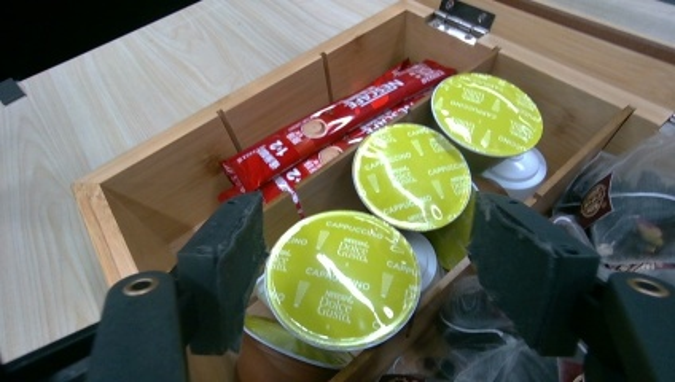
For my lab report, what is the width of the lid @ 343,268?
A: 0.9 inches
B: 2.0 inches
B

